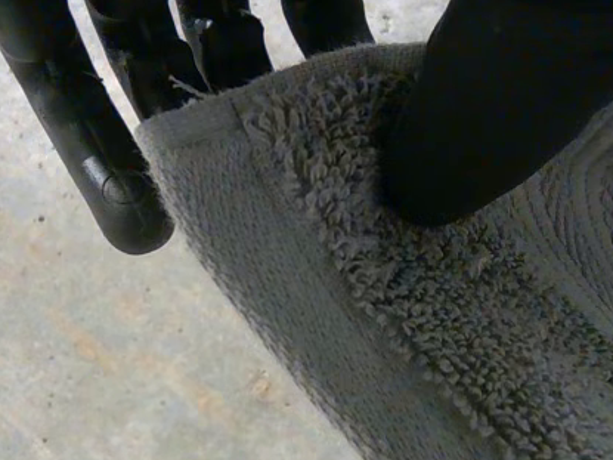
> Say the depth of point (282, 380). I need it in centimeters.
64.6 cm
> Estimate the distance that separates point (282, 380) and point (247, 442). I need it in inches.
3.1 in
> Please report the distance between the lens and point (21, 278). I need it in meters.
0.684 m
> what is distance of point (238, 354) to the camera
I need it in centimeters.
65.5 cm
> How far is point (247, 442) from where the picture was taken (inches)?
25.0 in
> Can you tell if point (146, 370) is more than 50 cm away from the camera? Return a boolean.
true
